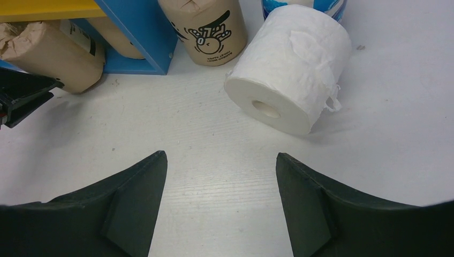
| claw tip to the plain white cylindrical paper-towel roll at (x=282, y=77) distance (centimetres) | 10.8 |
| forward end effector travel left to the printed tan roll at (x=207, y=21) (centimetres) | 20.6 |
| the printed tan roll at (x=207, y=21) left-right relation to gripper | left |
